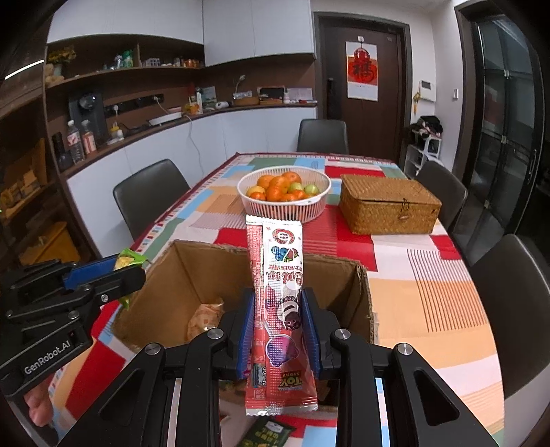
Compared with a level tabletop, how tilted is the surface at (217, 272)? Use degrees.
88°

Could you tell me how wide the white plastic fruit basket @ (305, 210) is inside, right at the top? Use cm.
25 cm

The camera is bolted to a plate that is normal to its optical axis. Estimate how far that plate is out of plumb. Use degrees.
34°

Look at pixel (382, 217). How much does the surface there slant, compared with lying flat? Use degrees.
88°

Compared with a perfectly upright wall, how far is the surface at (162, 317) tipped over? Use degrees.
1°

